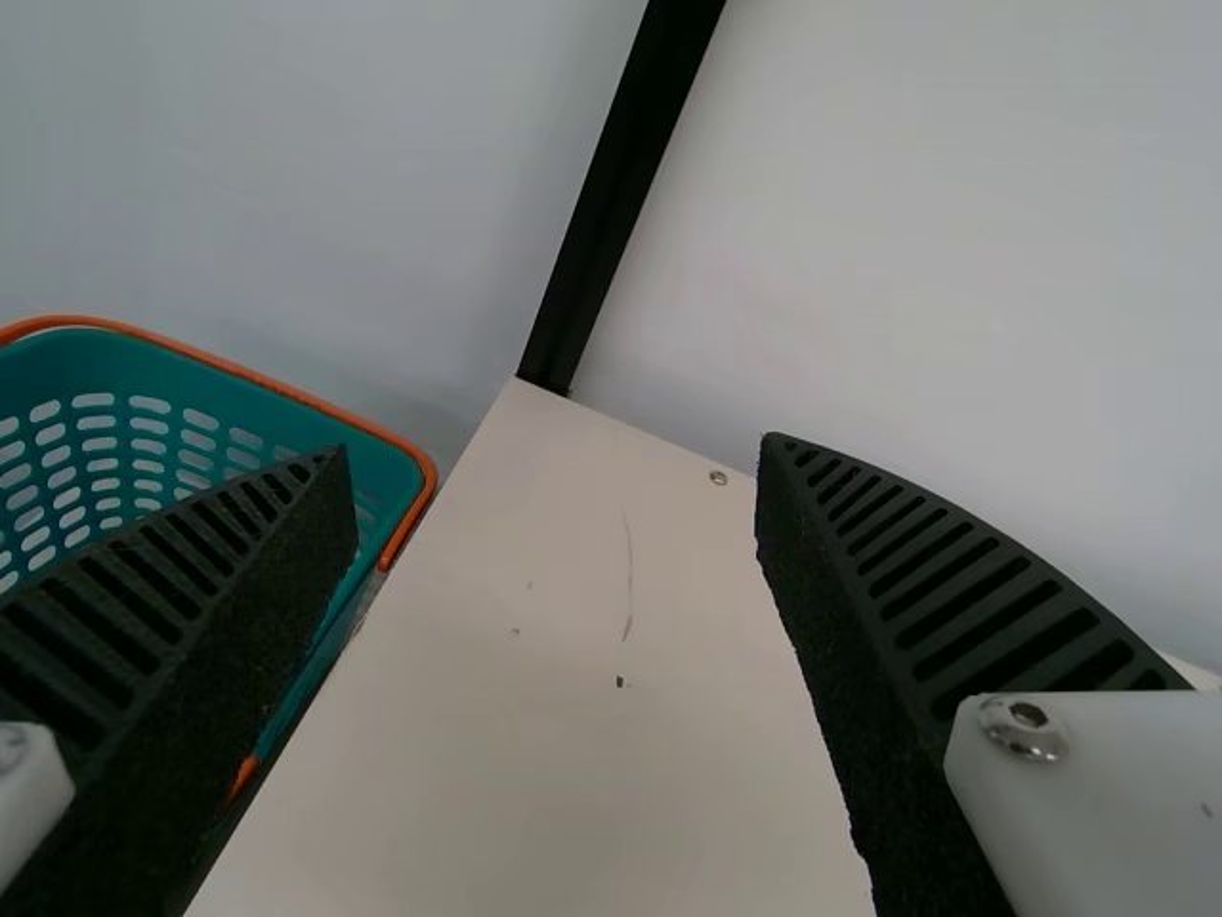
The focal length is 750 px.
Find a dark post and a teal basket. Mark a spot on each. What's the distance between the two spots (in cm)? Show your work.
Dark post: pixel (623, 191), depth ≈ 46.7 cm
Teal basket: pixel (228, 373), depth ≈ 49.0 cm
Gap across the image ≈ 28.4 cm
Depth gap = 49.0 - 46.7 = 2.3 cm
Total distance = √(gap across the image² + depth gap²) = √(28.4² + 2.3²) = 28.5 cm
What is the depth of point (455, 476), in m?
0.442
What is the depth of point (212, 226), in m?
0.575
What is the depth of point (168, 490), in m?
0.555
